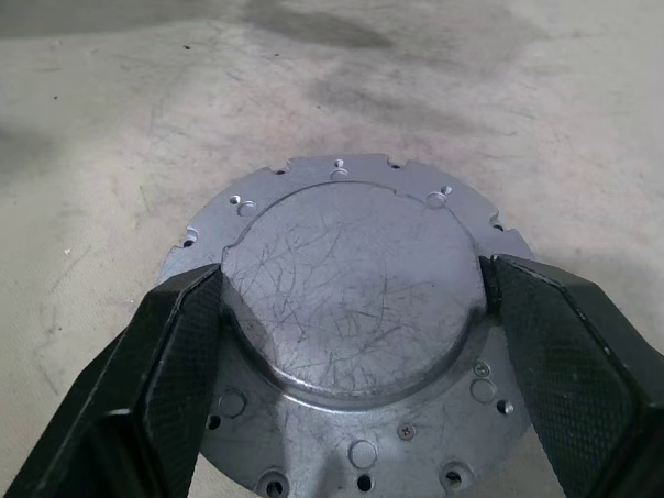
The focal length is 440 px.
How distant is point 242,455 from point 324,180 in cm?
6.9

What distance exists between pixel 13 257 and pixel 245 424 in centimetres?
11.9

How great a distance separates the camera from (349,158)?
0.123 meters

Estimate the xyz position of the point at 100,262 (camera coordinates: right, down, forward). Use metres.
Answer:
(-0.081, 0.005, 0.149)

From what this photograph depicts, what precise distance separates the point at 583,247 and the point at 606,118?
75 mm

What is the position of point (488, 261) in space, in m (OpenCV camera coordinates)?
(0.037, 0.003, 0.103)

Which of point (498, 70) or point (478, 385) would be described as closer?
point (478, 385)

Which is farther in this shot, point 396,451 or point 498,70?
point 498,70

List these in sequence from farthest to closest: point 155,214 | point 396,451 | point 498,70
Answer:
point 498,70 → point 155,214 → point 396,451

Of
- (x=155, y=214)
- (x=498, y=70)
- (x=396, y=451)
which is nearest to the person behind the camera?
(x=396, y=451)

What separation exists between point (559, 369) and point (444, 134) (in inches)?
5.21

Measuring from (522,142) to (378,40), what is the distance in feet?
0.304

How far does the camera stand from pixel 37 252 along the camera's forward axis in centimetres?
15.0

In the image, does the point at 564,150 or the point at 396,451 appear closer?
the point at 396,451

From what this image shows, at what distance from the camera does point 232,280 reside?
0.322 ft

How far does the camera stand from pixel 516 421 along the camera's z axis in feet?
0.282

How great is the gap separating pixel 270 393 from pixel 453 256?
50 millimetres

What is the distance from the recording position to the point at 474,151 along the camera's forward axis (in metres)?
0.181

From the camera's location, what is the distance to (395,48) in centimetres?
21.8

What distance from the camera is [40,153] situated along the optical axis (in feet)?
0.577

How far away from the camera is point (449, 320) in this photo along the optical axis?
0.302 ft

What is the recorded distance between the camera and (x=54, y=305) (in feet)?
0.459

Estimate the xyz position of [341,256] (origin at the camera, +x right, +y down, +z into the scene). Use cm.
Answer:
(0.2, 0.2, 10.0)
